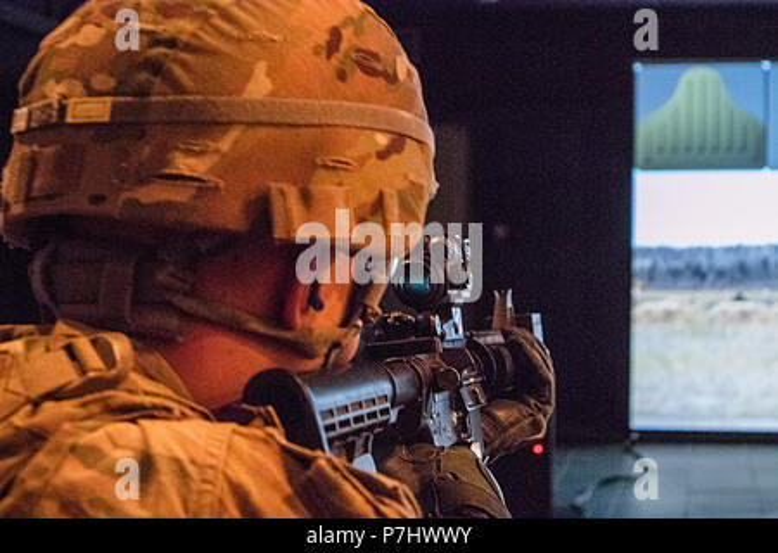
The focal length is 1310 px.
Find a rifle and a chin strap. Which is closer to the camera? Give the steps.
Rifle: at (405, 372), depth ~ 106.0 cm
Chin strap: at (168, 299), depth ~ 87.2 cm
Depths: 87.2 < 106.0
Closer to the camera: chin strap
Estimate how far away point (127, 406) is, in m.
0.819
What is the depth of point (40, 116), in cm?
89.6
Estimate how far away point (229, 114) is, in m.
0.864
